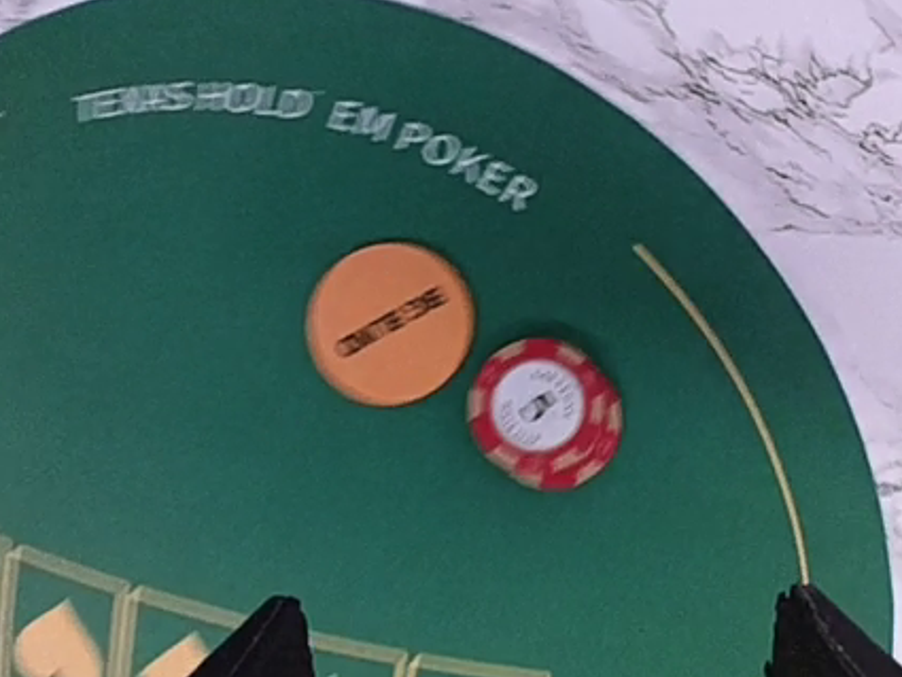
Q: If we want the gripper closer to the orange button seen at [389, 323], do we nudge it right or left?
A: Left.
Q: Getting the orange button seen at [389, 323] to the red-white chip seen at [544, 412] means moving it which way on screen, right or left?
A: Right.
